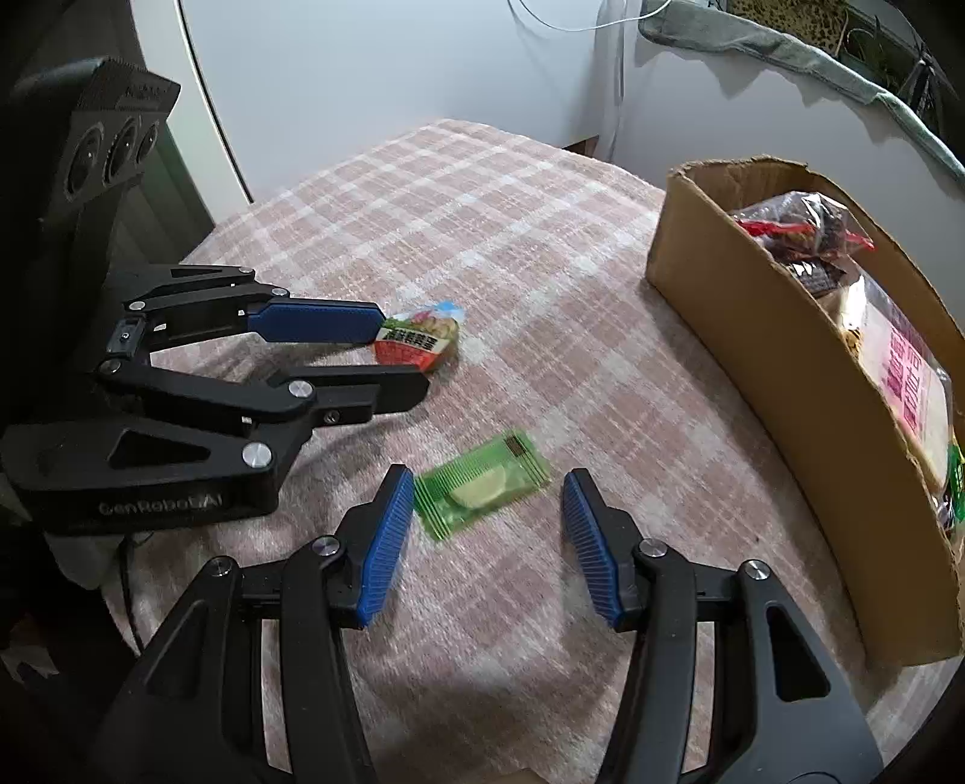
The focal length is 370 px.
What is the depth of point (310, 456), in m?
0.132
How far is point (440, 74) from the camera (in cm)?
31.2
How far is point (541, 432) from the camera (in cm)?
13.6
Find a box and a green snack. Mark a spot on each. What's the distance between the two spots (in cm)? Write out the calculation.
Box: at (772, 338), depth ≈ 10.6 cm
Green snack: at (504, 469), depth ≈ 12.8 cm
Difference in the image plane ≈ 10.9 cm
Depth difference = 12.8 − 10.6 = 2.2 cm
Total distance = √(difference in the image plane² + depth difference²) = √(10.9² + 2.2²) = 11.1 cm
